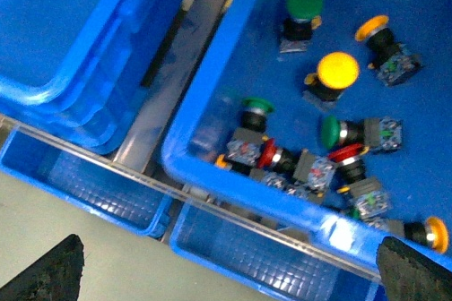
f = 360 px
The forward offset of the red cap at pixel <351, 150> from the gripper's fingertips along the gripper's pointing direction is 246 millimetres.
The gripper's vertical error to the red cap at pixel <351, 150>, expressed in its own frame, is 98 millimetres down.
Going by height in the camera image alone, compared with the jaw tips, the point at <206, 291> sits lower.
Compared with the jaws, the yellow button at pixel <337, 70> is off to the right.
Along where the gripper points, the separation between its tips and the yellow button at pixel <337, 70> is 272 millimetres.
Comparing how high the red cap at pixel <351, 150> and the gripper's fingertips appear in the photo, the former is higher.
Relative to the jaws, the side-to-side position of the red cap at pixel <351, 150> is 153 millimetres right.
